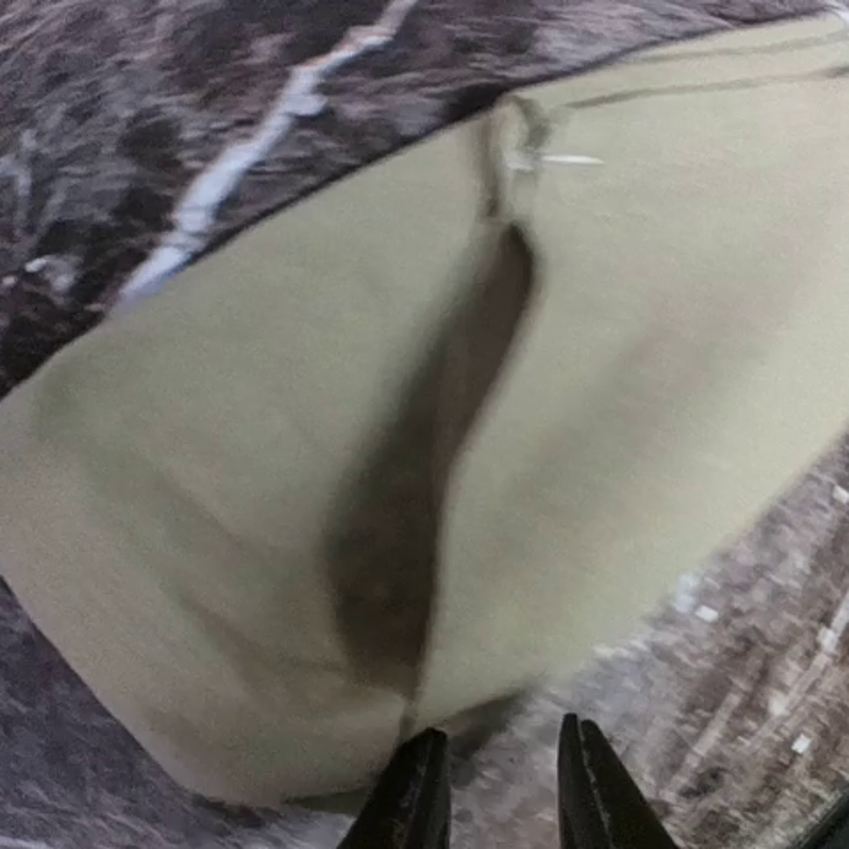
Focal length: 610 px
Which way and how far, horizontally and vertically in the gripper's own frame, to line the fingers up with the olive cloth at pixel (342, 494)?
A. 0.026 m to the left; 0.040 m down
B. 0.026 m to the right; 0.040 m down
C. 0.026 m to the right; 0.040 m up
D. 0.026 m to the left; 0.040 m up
D. 0.026 m to the left; 0.040 m up
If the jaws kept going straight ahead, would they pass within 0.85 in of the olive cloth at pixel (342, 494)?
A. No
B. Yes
A. No
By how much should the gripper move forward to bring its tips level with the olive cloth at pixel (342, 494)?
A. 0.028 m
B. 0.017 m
B. 0.017 m
